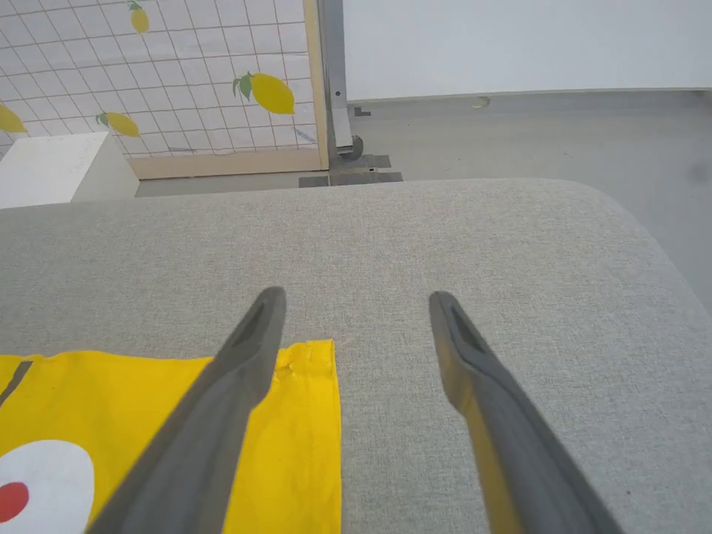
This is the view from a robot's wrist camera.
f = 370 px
**Question:** In this photo, does the grey floor @ 610,140 lie less than 20 inches from the point the shot was taken from? Return a boolean.
**Answer:** false

**Question:** Pixel 242,92 to the grey floor @ 610,140, how far? In inches, please.
**Answer:** 36.6 inches

**Question:** From the camera, how far is the grey fabric-covered bench @ 536,296? In inches, please.
**Answer:** 11.3 inches

**Question:** Determine whether pixel 531,378 is located at a distance greater than 4 inches from the camera. Return a boolean.
**Answer:** true

